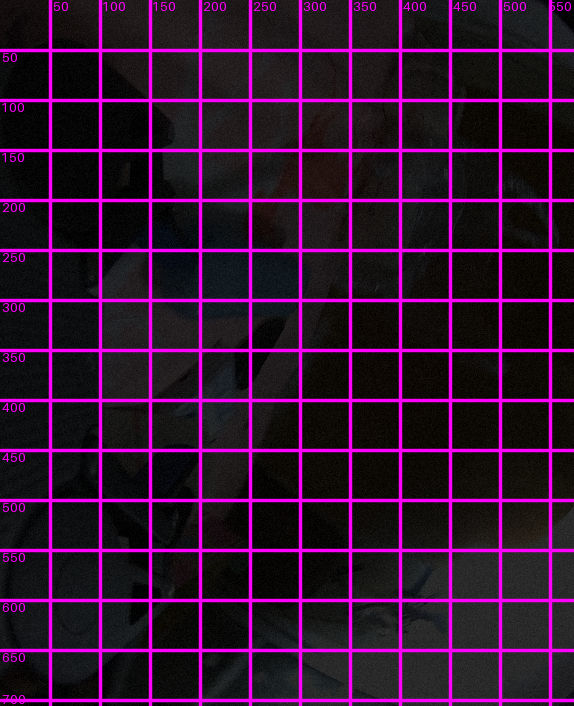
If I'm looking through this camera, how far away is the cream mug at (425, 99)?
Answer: The cream mug at (425, 99) appears at a camera distance of 248 mm.
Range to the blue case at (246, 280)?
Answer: In this image, the depth of the blue case at (246, 280) is roughly 200 mm.
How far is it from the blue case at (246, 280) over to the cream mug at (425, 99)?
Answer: Measured point to point, the blue case at (246, 280) and the cream mug at (425, 99) are 310 mm apart.
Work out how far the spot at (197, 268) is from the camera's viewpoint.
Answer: The distance from the camera to the spot at (197, 268) is 165 mm.
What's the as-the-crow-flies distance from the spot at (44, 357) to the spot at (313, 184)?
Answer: The spot at (313, 184) lies at a distance from the spot at (44, 357) of about 271 mm.
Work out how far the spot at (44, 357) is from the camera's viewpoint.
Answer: The image puts the spot at (44, 357) at a depth of 46 mm.
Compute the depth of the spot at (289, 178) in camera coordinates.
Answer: Looking through the camera, the spot at (289, 178) is about 219 mm away.
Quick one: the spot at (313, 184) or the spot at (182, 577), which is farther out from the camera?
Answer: Out of the spot at (182, 577) and the spot at (313, 184), the one further from the camera is the spot at (182, 577).
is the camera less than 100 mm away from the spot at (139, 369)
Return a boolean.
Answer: false
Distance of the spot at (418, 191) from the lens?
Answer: Along the camera's viewing axis, the spot at (418, 191) is 316 mm out.
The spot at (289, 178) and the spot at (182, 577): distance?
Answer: Between the spot at (289, 178) and the spot at (182, 577), the distance is 441 mm.
